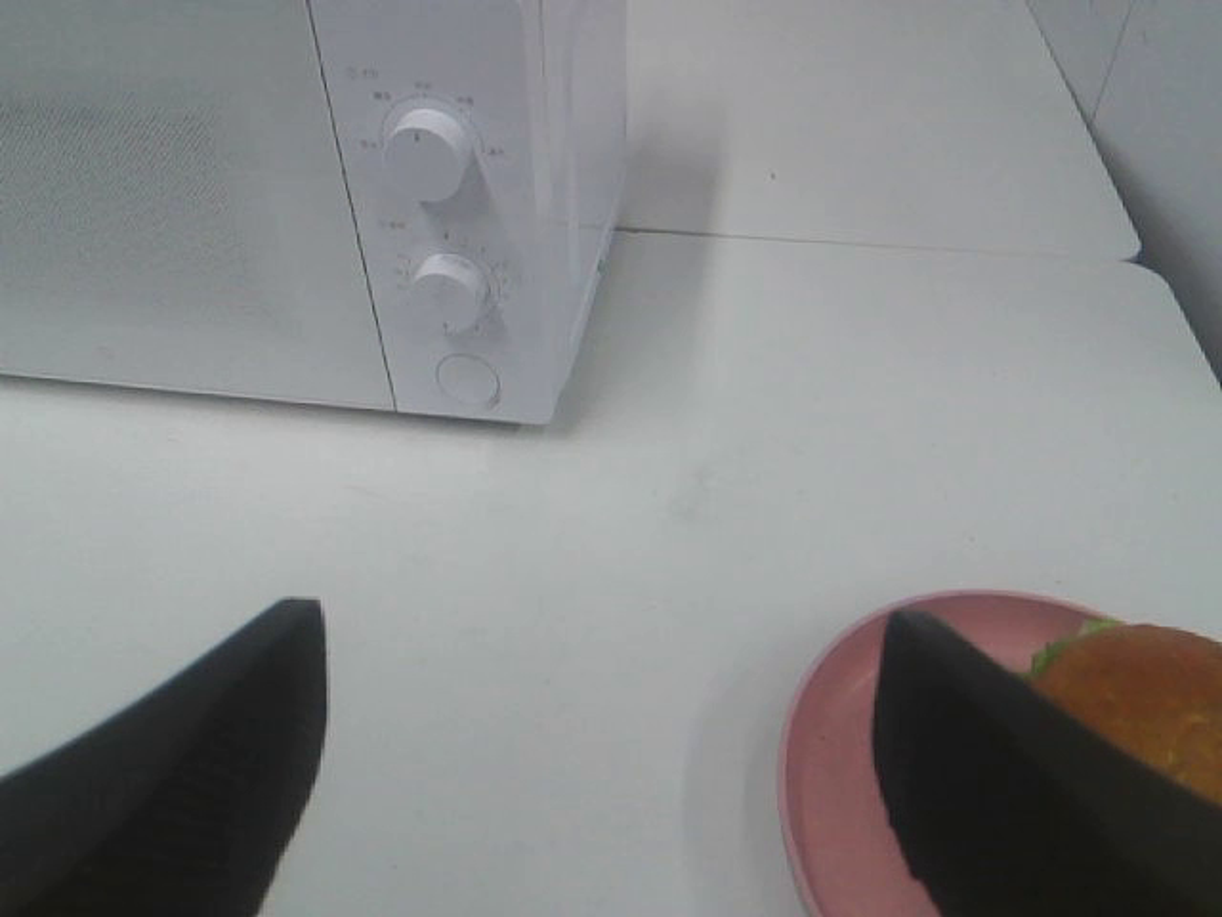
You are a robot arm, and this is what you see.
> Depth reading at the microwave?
Around 18 inches
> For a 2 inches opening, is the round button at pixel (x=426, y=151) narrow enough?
Yes
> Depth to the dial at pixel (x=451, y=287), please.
Around 19 inches
